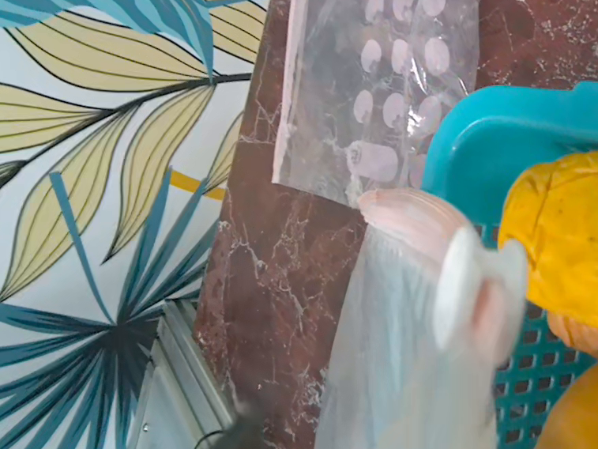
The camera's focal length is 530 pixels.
What's the distance from my viewpoint to the spot at pixel (524, 374)?
It's 23.3 centimeters away.
the depth at the spot at pixel (328, 227)?
Roughly 46.1 centimeters.
So which is further, the spot at pixel (538, 371) or the spot at pixel (535, 16)?
Looks like the spot at pixel (535, 16).
I want to know how far the spot at pixel (513, 374) is from the camera.
Depth: 23.1 centimeters.
Tell which is farther away: the spot at pixel (224, 359) or the spot at pixel (550, 373).
My answer is the spot at pixel (224, 359).
